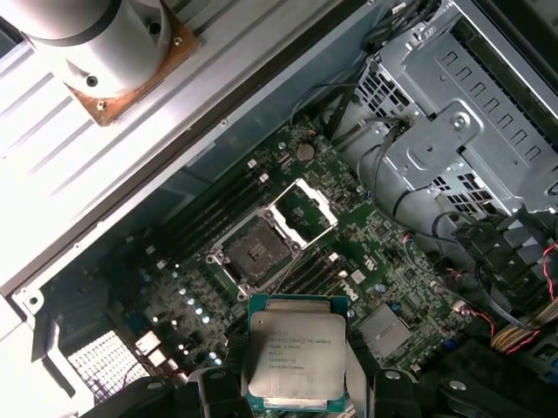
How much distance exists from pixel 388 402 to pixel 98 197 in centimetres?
41.6

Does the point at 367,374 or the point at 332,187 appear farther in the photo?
the point at 332,187

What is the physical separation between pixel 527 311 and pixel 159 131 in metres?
0.432

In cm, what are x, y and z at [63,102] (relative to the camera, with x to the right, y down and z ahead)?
(-26.6, -13.7, 42.6)

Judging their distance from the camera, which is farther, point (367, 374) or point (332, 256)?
point (332, 256)

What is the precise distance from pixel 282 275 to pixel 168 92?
0.261 m

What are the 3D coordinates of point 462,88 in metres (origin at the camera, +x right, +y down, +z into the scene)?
(0.169, -0.113, 0.312)

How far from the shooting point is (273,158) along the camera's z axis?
39.6cm

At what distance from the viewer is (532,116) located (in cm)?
30.9

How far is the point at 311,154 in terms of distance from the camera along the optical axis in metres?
0.390

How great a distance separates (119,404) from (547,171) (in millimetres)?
357

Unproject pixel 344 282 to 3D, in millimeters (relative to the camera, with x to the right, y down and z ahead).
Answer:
(76, 79, 390)

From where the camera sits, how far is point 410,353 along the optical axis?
386 millimetres

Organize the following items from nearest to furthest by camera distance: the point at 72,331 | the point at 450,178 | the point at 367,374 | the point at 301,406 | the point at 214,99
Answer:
the point at 367,374 < the point at 301,406 < the point at 72,331 < the point at 450,178 < the point at 214,99

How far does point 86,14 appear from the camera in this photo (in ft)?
1.007

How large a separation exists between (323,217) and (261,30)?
0.242 metres

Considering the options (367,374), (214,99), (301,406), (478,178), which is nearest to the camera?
(367,374)

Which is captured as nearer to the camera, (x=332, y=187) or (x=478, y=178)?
(x=478, y=178)

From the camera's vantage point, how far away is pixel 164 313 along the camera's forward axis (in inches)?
15.39

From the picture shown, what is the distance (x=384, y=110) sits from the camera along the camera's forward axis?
376 millimetres

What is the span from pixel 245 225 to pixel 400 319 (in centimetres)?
20.1

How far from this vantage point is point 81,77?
0.387 meters

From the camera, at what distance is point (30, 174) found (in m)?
0.423
